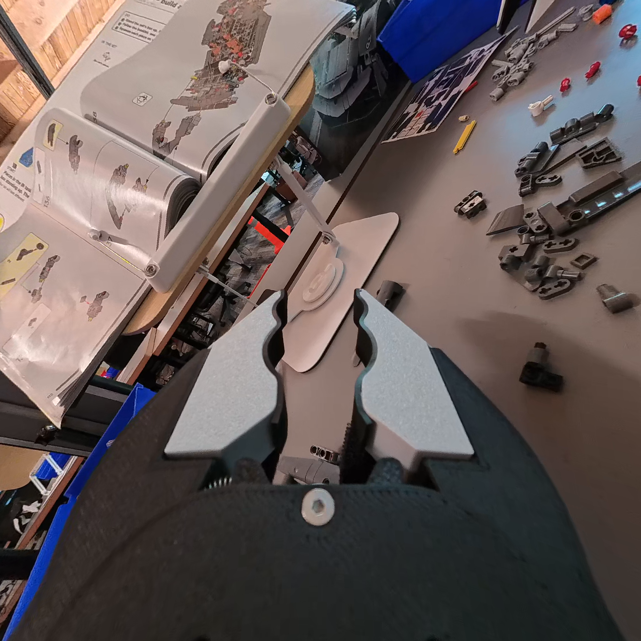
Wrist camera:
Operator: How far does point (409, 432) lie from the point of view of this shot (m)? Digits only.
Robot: 0.066
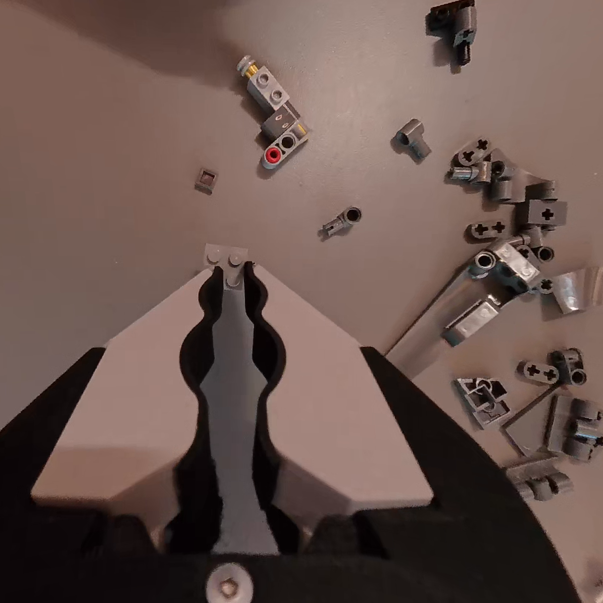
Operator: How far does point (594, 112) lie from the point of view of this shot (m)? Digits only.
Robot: 0.199
